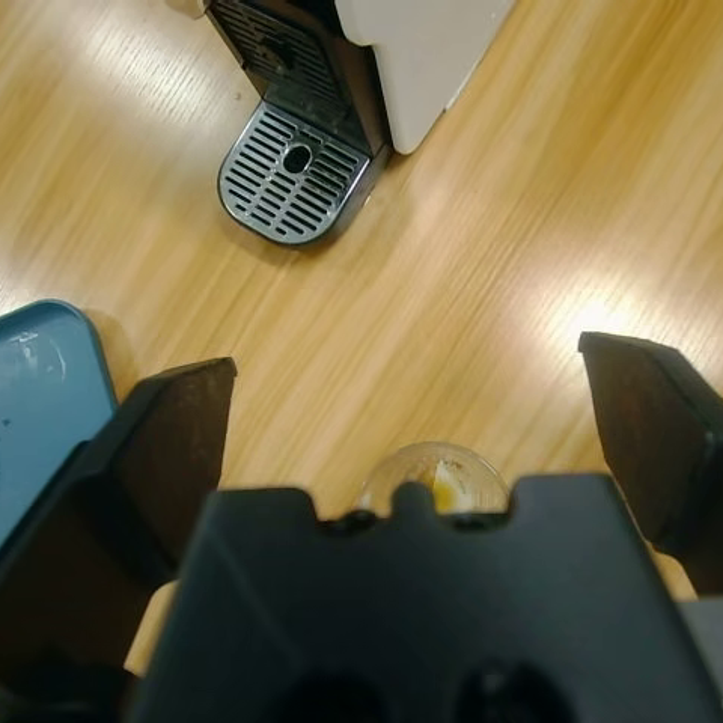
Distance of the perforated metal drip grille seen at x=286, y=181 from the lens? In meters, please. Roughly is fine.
0.27

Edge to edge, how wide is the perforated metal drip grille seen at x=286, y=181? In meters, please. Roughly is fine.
0.08

